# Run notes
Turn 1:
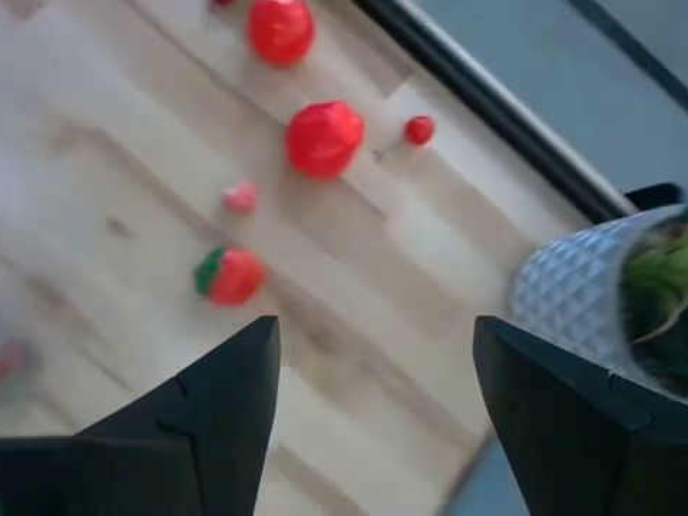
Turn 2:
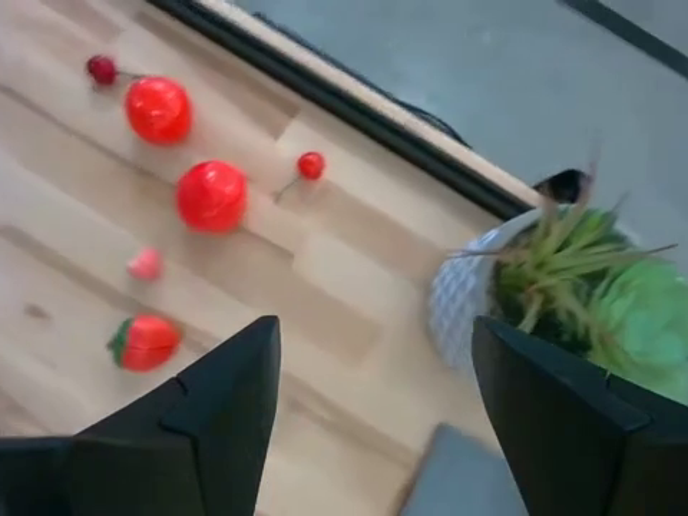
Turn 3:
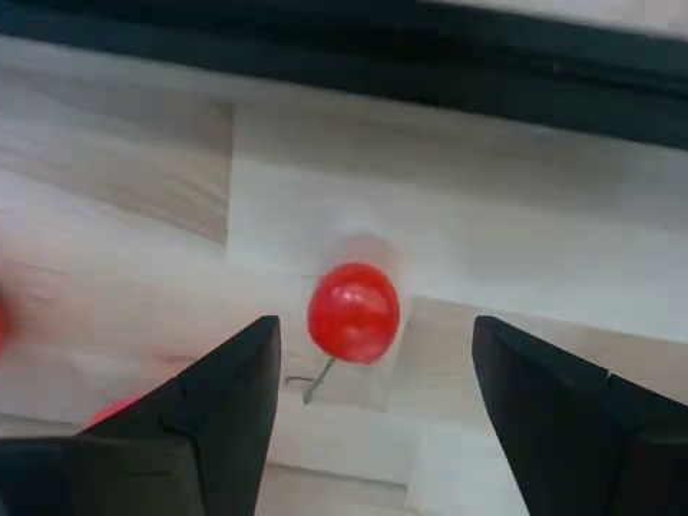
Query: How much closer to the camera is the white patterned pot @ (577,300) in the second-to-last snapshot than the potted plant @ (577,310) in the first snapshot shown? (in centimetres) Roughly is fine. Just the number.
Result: 6
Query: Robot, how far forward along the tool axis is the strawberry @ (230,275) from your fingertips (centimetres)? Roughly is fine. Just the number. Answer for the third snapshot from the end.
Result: 20
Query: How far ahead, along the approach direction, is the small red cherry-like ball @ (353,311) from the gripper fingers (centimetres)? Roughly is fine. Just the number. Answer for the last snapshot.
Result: 1
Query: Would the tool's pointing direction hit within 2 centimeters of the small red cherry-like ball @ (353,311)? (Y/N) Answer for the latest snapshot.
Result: Y
